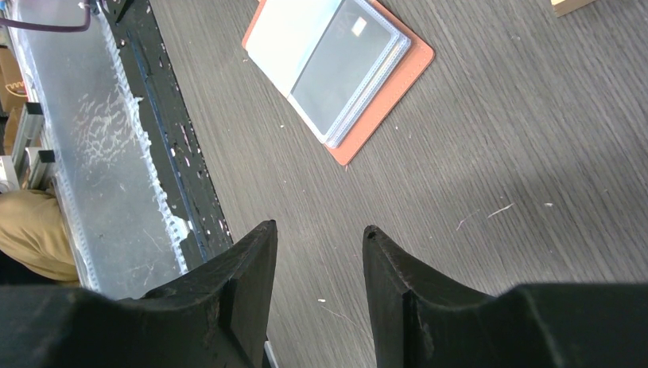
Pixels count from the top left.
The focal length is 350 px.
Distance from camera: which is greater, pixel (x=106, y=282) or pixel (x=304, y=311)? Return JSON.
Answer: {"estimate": "pixel (x=106, y=282)"}
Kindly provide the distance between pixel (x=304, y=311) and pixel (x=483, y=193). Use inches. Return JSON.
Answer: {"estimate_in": 7.7}
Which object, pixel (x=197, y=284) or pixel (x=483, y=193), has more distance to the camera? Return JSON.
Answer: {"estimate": "pixel (x=483, y=193)"}
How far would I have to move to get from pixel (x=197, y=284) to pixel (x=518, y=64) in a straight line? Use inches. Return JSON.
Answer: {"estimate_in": 7.7}
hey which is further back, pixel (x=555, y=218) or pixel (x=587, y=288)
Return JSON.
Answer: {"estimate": "pixel (x=555, y=218)"}
